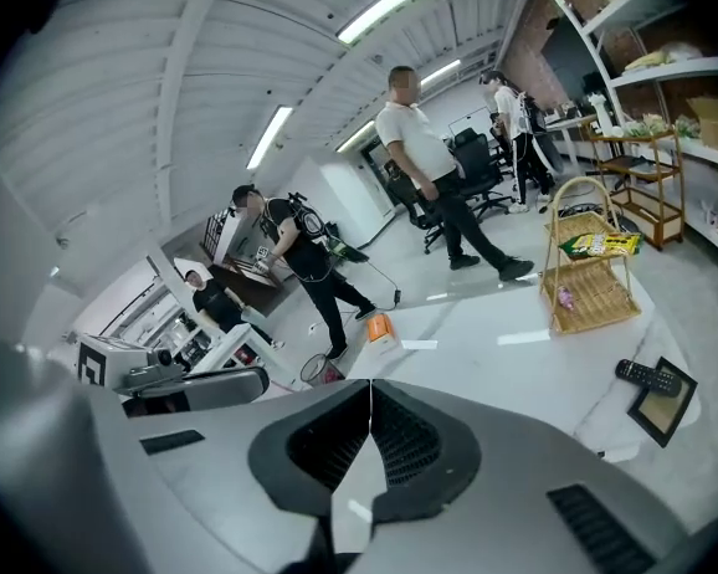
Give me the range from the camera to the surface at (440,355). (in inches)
20.9 inches
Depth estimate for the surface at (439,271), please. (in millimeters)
1778 millimeters
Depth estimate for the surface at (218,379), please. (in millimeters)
119 millimeters
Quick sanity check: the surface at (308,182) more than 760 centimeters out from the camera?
No
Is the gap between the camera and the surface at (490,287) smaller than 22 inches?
No
